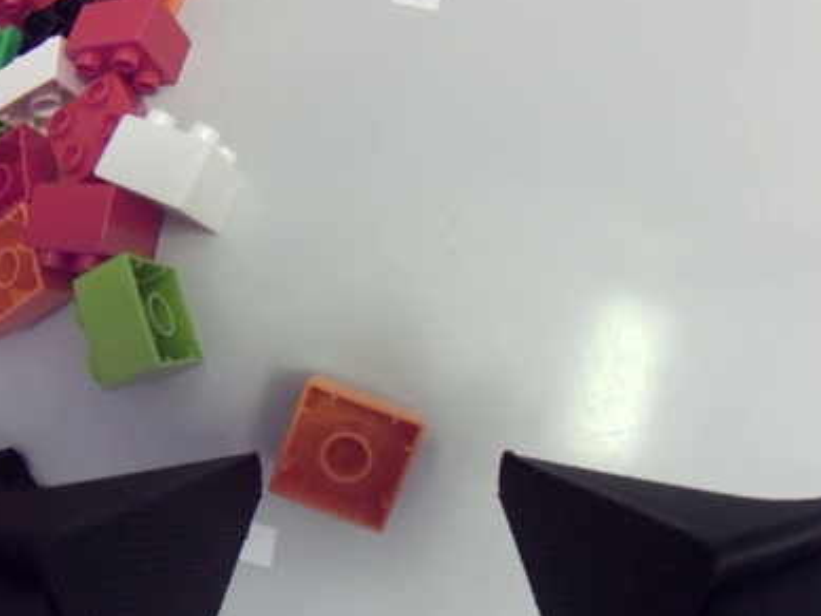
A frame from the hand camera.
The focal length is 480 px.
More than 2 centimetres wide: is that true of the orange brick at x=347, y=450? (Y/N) Y
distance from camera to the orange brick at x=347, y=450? Roughly 120 millimetres from the viewpoint.
